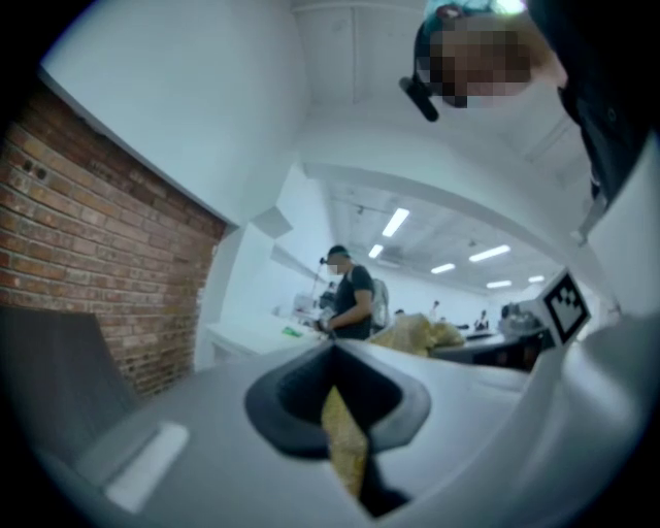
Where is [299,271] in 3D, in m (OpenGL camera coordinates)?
(-0.615, -0.157, -2.826)

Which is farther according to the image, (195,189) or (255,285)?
(255,285)

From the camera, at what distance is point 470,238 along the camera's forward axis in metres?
3.118

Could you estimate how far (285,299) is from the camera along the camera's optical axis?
2.364 metres

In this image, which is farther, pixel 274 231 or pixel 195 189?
pixel 274 231

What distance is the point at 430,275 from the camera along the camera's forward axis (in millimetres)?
4924

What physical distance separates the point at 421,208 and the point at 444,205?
190.7 cm

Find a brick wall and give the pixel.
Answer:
(72, 257)

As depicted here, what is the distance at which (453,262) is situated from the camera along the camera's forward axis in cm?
459.3

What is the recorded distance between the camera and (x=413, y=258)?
16.698 feet

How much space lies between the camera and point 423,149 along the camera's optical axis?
3.705ft

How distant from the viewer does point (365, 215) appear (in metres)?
3.671

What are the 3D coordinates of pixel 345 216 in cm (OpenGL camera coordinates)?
(34.6, 124.5, -396.7)

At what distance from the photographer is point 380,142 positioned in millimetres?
1158

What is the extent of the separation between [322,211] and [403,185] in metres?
1.973

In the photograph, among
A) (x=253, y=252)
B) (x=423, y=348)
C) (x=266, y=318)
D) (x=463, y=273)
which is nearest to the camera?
(x=423, y=348)

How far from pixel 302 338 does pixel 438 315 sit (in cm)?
521.2

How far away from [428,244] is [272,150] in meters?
4.616
